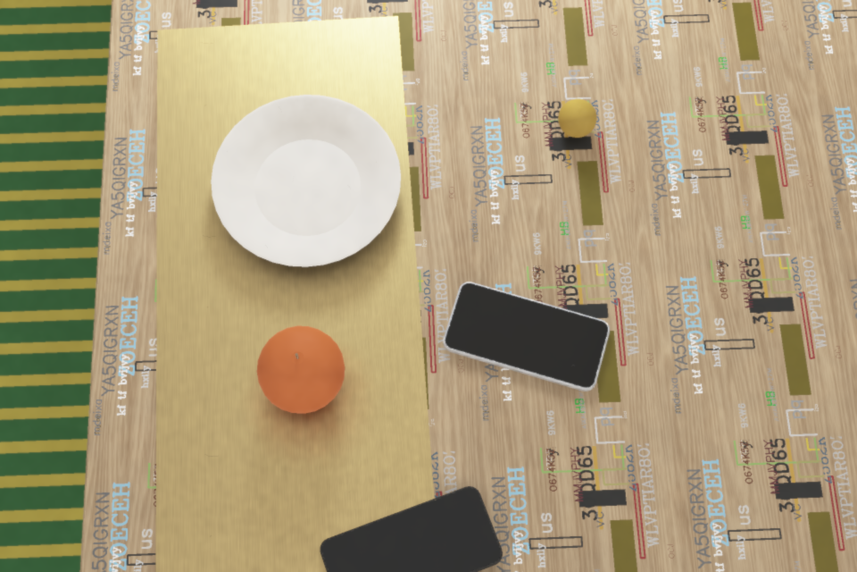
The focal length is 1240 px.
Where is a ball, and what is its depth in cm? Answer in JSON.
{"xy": [577, 118], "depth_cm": 126.1}
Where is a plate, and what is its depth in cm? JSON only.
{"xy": [305, 180], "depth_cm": 126.9}
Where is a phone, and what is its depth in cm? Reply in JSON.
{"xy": [420, 539], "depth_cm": 113.9}
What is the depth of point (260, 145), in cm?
127.6
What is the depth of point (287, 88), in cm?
131.1
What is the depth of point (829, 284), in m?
1.241
